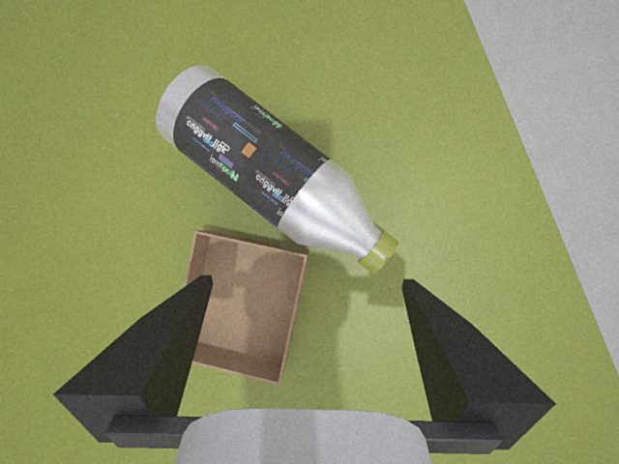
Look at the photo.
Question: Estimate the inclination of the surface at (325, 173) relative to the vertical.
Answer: 53°

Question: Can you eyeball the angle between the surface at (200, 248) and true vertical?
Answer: 0°

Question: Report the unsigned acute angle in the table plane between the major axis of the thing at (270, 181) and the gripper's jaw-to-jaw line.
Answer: 37°

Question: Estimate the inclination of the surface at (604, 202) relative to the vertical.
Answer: 90°

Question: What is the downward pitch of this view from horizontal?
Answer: 85°

